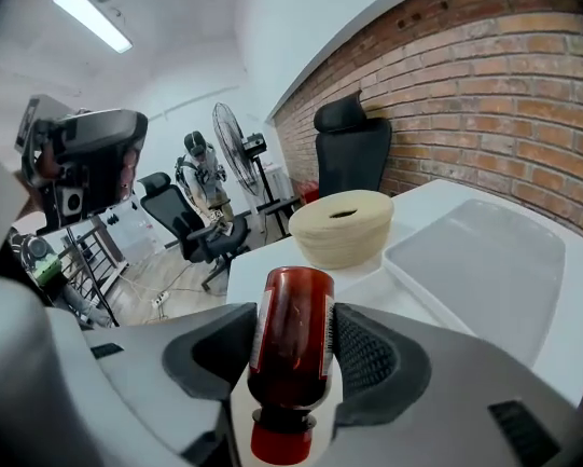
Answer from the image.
> in the picture how much farther away the point at (281, 155) is than the point at (163, 307)
(A) 120 cm
(B) 187 cm
A
> Please report the distance between the lens and the point at (176, 99).
(A) 90 cm
(B) 184 cm
B
> What's the 3D distance the point at (338, 313) to the point at (163, 307)?
(A) 331 cm
(B) 131 cm
(C) 208 cm
(D) 526 cm
C
> Which is farther from the spot the photo was taken from, the point at (207, 284) or the point at (343, 220)?
(A) the point at (207, 284)
(B) the point at (343, 220)
A
> I need to know which of the point at (320, 133) and the point at (338, 313) is farther from the camera.
(A) the point at (320, 133)
(B) the point at (338, 313)
A
